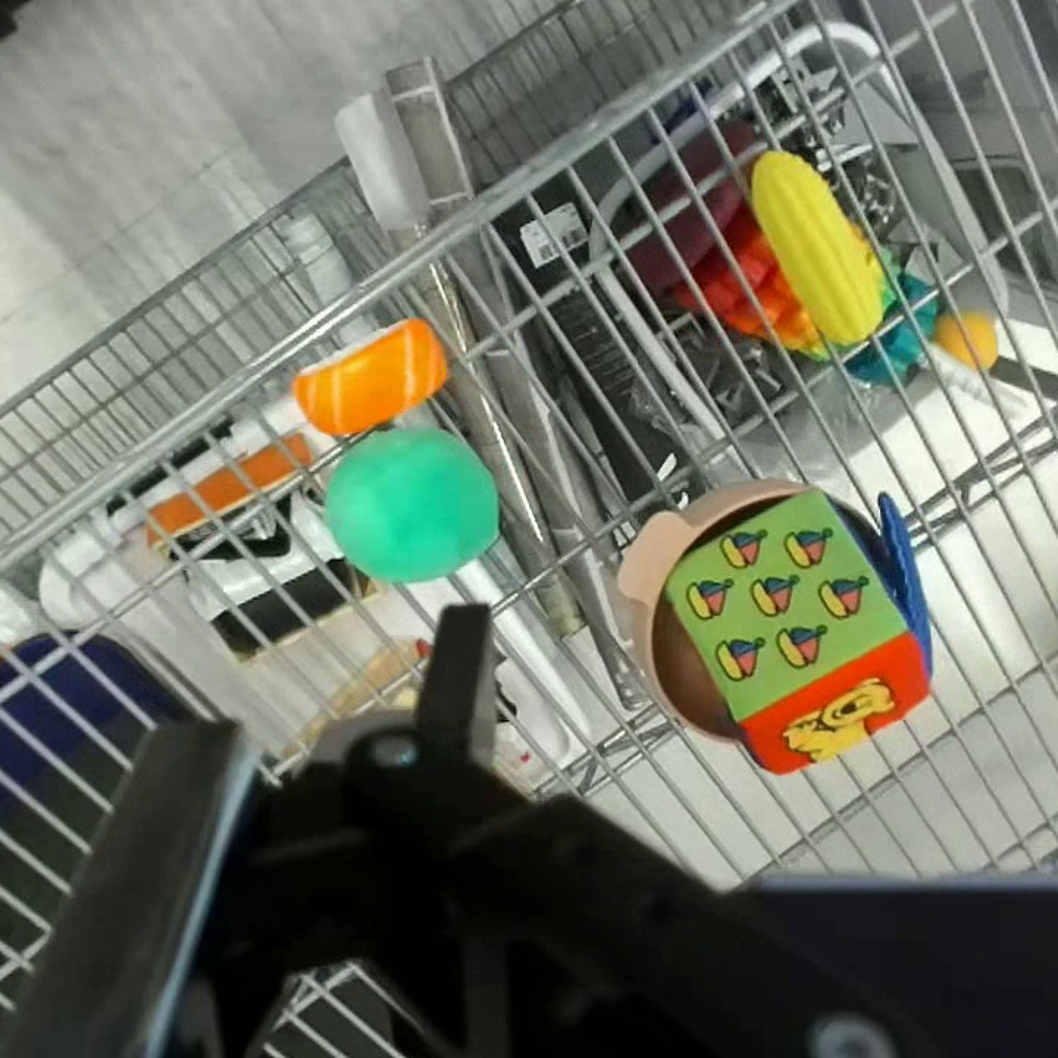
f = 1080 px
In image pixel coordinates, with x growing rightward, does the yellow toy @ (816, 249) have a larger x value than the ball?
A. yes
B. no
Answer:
A
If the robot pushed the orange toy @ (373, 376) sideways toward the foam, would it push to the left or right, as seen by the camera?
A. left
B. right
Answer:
B
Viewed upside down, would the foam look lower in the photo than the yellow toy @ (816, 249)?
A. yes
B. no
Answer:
B
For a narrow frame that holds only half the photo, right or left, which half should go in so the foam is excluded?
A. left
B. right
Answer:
A
